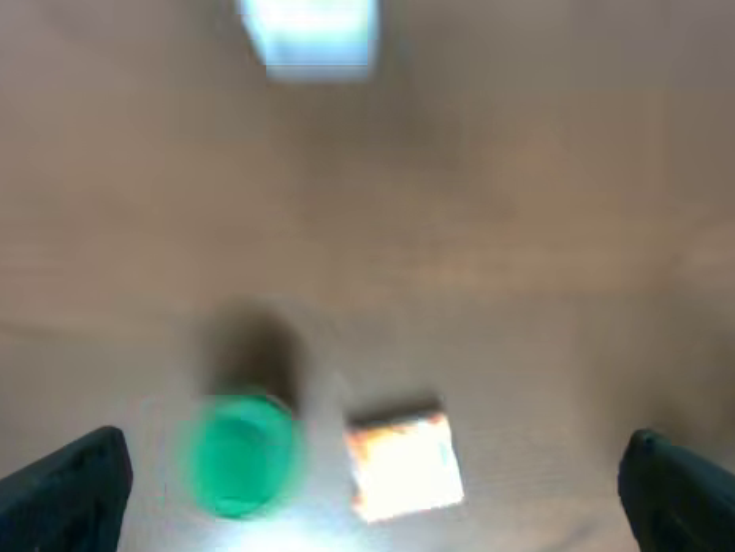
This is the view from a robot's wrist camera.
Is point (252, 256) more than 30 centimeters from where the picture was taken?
Yes

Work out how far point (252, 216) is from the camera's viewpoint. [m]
~0.423 meters

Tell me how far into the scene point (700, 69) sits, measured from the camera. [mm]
~529 millimeters

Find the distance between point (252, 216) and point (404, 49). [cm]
~21.4 centimeters

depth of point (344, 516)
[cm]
~38.7 centimeters

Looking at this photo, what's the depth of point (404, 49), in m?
~0.478 meters

